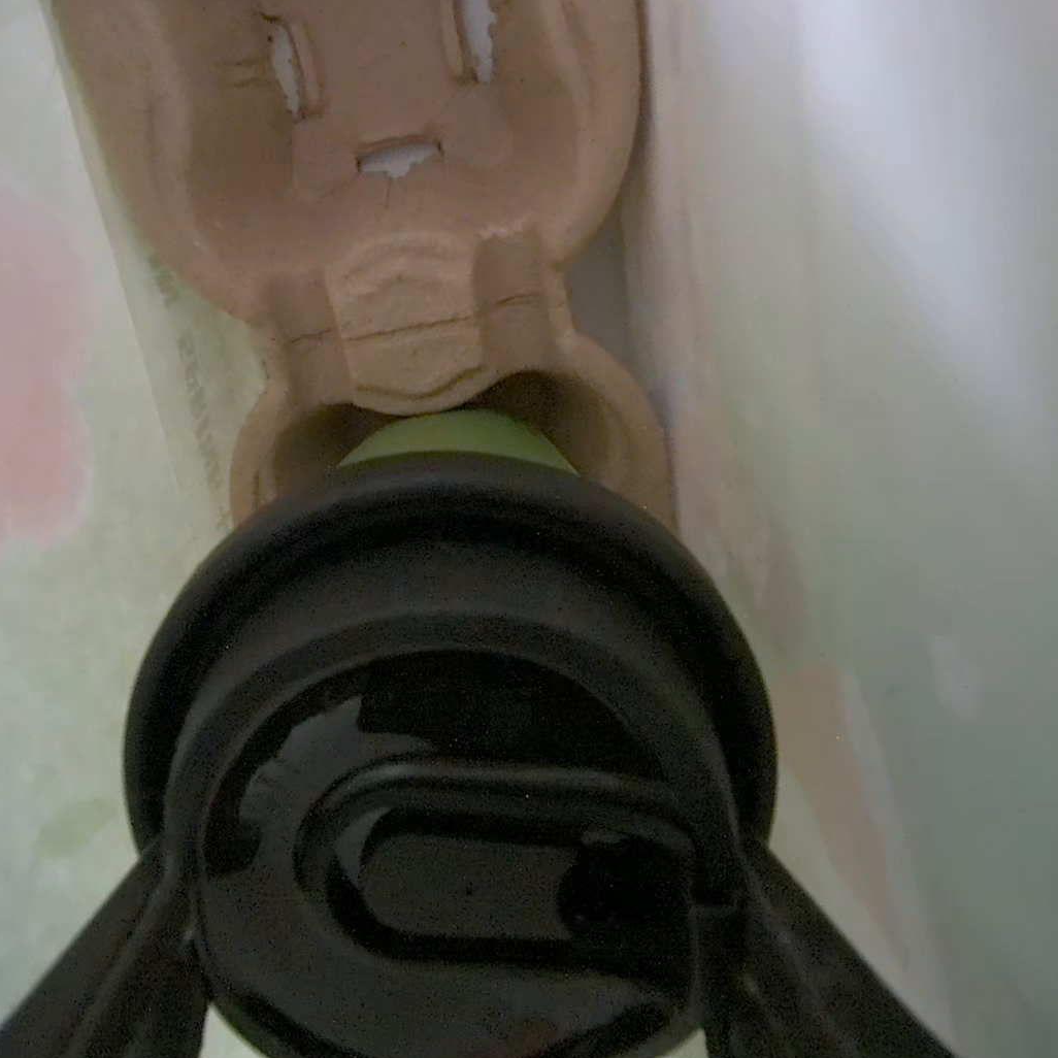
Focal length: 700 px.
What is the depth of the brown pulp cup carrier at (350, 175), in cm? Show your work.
Physical size ~ 9.8 cm
Endpoints: (123, 190), (627, 158)
Apparent size = sqrt((627 - 123)**2 + (190 - 158)**2) = 505 px
Distance from the camera = focal length * physical size / apparent size = 700 * 9.8 / 505 = 13.6 cm
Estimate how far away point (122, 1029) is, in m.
0.067
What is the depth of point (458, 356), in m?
0.136
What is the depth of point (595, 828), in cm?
7.0
